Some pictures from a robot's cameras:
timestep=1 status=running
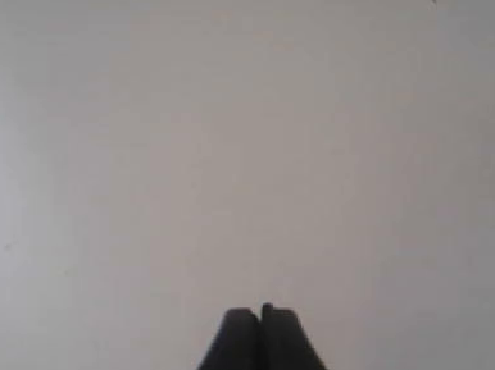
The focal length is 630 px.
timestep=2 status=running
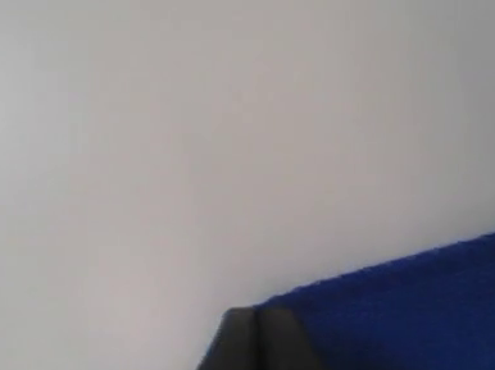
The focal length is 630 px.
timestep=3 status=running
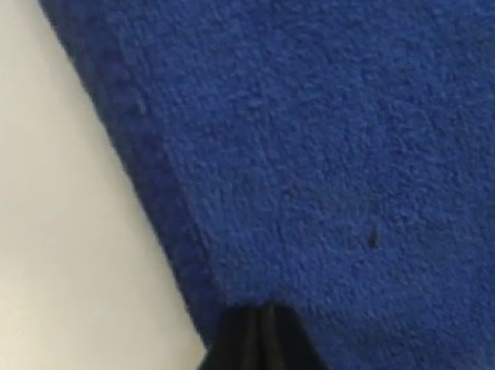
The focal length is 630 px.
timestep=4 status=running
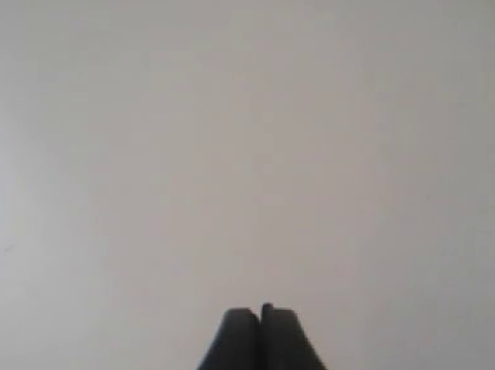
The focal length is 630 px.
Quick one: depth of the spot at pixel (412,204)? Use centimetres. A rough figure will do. 27 centimeters.
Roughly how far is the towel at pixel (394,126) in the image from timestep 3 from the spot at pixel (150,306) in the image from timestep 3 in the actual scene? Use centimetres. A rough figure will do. 6 centimeters or so.
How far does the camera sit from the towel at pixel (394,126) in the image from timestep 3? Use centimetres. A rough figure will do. That's 12 centimeters.
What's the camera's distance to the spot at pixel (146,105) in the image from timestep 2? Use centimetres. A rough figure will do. 16 centimeters or so.
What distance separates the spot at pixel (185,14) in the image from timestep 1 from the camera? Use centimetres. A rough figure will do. Approximately 40 centimeters.
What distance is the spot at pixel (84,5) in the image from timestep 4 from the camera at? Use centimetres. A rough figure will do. I'd say 42 centimeters.
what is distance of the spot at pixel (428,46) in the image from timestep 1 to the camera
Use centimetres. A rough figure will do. About 36 centimeters.
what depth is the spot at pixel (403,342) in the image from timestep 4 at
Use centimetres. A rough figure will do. Roughly 23 centimeters.
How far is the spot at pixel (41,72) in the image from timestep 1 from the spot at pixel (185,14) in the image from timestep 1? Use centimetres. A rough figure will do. About 10 centimeters apart.
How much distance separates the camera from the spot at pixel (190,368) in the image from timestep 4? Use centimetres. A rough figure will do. The depth is 23 centimeters.
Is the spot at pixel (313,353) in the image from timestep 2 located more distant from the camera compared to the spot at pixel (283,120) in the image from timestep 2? no
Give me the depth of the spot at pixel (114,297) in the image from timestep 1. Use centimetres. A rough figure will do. It's roughly 26 centimeters from the lens.
